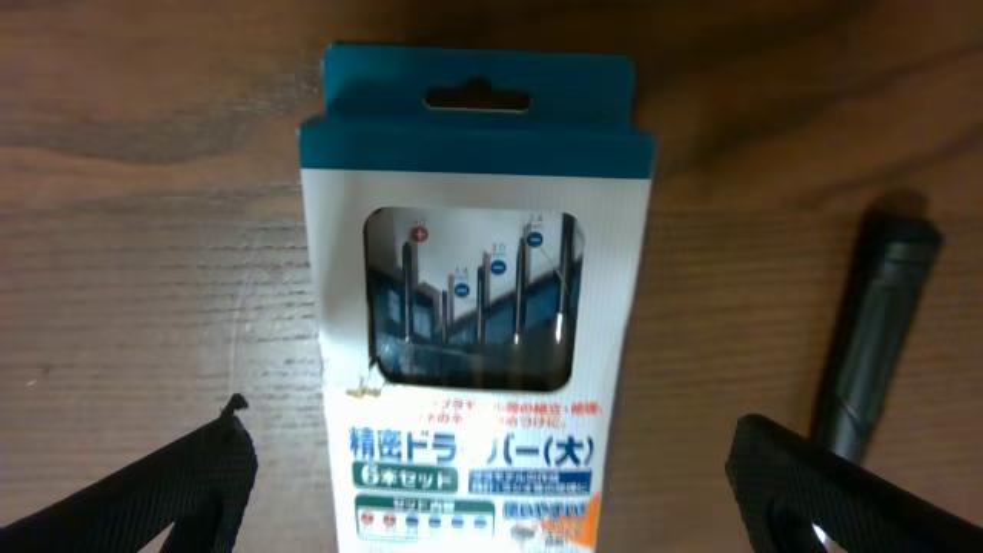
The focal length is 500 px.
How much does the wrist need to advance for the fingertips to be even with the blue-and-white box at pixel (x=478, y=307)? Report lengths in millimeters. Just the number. 37
